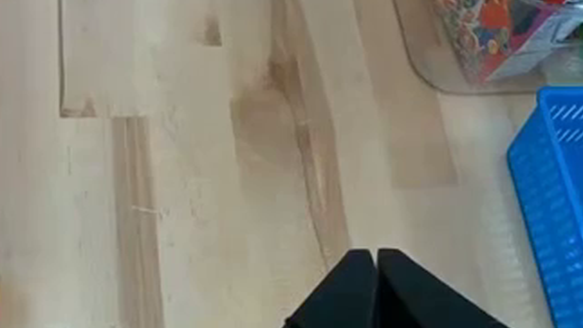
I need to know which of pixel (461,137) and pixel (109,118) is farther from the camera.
pixel (461,137)
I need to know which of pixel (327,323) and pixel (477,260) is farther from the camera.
pixel (477,260)
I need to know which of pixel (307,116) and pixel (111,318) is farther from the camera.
pixel (307,116)
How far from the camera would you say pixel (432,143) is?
approximately 14.1 inches
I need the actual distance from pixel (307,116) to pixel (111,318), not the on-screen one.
approximately 6.0 inches
